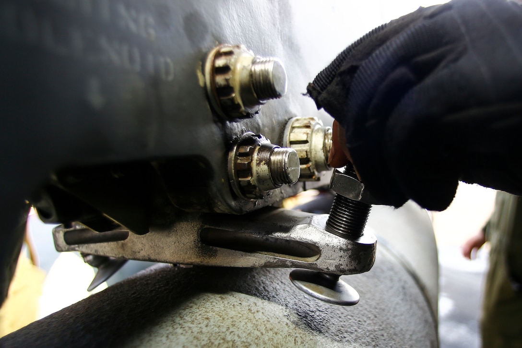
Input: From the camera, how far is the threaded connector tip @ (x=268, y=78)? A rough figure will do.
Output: 7 inches.
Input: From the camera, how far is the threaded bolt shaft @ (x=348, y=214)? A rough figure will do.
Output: 9 inches.
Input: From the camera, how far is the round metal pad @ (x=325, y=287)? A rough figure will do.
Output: 10 inches.
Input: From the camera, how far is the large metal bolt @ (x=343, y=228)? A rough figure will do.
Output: 9 inches.
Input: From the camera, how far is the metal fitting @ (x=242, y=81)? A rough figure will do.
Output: 7 inches.
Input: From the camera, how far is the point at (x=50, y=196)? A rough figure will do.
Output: 7 inches.
